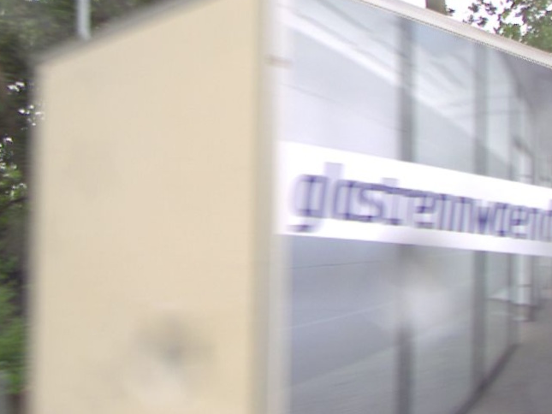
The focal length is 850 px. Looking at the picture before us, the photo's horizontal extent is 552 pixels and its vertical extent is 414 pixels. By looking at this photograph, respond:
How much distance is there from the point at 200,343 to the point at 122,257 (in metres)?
0.73

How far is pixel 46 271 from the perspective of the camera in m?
4.56

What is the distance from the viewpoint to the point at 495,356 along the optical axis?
428 centimetres

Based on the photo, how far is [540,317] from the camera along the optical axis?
460 centimetres

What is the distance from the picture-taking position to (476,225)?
427 centimetres

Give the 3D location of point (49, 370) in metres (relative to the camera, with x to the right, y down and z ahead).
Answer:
(-1.22, 0.85, 4.46)

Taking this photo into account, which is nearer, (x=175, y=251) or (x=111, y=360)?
(x=175, y=251)

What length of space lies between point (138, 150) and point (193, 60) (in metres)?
0.53

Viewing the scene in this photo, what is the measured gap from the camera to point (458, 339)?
13.4ft

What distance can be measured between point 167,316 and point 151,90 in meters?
1.03

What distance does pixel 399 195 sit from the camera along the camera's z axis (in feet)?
12.7

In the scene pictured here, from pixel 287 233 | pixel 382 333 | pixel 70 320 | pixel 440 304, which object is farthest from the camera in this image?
pixel 70 320

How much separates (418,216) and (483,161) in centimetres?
63

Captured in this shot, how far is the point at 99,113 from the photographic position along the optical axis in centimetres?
429

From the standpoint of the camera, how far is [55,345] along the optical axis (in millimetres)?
4450

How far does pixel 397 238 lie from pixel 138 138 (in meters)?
1.28

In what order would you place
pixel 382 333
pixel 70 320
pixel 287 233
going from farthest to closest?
pixel 70 320, pixel 382 333, pixel 287 233

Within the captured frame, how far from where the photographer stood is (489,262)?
427cm

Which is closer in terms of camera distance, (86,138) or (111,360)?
(111,360)

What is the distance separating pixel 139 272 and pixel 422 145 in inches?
55.2

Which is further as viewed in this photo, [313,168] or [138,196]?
[138,196]

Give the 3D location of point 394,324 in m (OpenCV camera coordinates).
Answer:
(0.50, 0.49, 3.76)

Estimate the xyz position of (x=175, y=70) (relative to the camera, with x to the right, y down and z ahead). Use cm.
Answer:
(-46, -59, 384)
